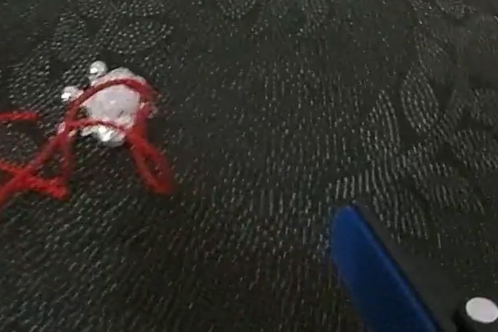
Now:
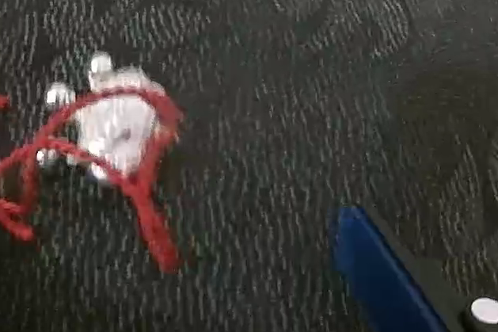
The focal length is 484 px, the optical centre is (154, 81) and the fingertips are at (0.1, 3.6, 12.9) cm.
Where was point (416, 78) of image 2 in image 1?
[336, 45]
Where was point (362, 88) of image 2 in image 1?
[291, 58]
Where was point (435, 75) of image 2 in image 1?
[352, 40]
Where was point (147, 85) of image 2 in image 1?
[131, 77]
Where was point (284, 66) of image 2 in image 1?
[231, 53]
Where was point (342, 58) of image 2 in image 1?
[275, 39]
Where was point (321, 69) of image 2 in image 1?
[259, 50]
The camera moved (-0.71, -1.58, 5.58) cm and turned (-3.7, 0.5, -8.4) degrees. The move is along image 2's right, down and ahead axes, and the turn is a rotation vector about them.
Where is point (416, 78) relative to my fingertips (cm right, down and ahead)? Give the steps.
In image 1: (336, 45)
Lens distortion: too large to triangulate
Estimated depth: about 14.2 cm
Right of the camera: about 8.6 cm
Down from the camera: about -0.1 cm
Offset = (right, down, depth) - fingertips = (8.6, -0.1, 14.2) - (0.1, 3.6, 12.9) = (8.5, -3.7, 1.3) cm
Between the fingers? no
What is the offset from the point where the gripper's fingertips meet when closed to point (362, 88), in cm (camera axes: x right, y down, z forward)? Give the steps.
In image 1: (291, 58)
Lens distortion: too large to triangulate
Estimated depth: about 14.0 cm
Right of the camera: about 6.4 cm
Down from the camera: about 0.2 cm
Offset = (right, down, depth) - fingertips = (6.4, 0.2, 14.0) - (0.1, 3.6, 12.9) = (6.3, -3.4, 1.1) cm
Between the fingers? no
